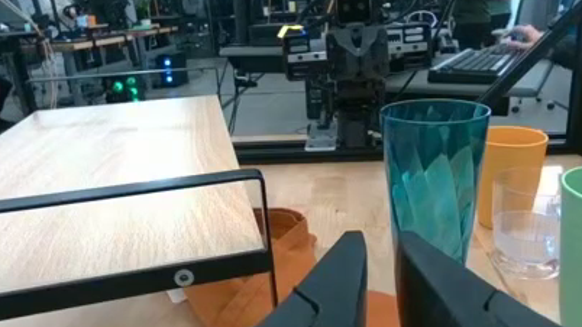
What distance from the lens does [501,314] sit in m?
0.063

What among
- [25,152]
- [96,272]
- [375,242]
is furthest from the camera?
[375,242]

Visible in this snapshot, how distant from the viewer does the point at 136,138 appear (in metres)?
0.404

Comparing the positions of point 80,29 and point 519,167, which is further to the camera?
point 80,29

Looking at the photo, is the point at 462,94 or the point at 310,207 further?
the point at 462,94

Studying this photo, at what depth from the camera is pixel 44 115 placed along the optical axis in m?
0.513

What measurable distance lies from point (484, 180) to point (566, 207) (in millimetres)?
196

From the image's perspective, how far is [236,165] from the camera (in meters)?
0.315

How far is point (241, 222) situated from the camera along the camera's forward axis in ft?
0.745

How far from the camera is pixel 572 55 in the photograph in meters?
0.713

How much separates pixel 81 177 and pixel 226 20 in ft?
15.254

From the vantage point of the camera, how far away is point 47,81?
3596 mm

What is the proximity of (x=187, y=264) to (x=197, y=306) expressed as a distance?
224mm

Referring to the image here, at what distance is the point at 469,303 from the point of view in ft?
0.220

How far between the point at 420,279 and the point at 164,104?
48.0 centimetres

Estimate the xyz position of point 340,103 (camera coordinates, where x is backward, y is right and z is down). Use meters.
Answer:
(-0.756, 0.082, -0.097)

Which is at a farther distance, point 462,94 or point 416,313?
point 462,94

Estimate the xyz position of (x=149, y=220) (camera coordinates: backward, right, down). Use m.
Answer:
(-0.242, -0.070, 0.029)

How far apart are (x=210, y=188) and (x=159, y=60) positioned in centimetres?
440.1

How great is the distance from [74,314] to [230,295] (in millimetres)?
143

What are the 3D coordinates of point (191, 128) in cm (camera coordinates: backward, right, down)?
(-42.3, -8.6, -3.1)

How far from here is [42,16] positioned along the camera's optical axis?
3708mm

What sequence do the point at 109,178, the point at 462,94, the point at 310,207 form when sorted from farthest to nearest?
the point at 462,94 > the point at 310,207 > the point at 109,178
